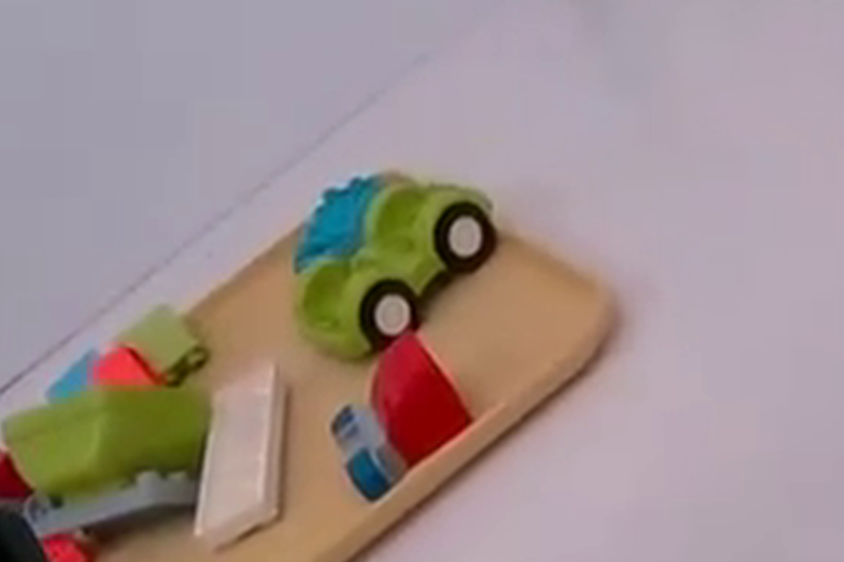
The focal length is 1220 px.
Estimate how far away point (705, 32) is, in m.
0.607
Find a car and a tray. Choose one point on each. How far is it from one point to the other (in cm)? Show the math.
Car: pixel (386, 240), depth ≈ 54.1 cm
Tray: pixel (516, 327), depth ≈ 48.2 cm
Offset across the image ≈ 7.3 cm
Depth offset = 54.1 - 48.2 = 5.9 cm
Straight-line distance = √(offset across the image² + depth offset²) = √(7.3² + 5.9²) = 9.4 cm
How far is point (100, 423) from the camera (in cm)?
47.9
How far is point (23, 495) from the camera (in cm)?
54.9
